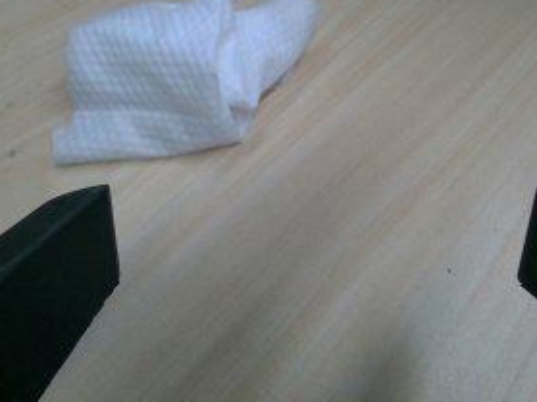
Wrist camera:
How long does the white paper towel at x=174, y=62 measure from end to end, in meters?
0.094
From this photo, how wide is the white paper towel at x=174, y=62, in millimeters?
56
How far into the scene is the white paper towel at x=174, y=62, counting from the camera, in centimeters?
14.4
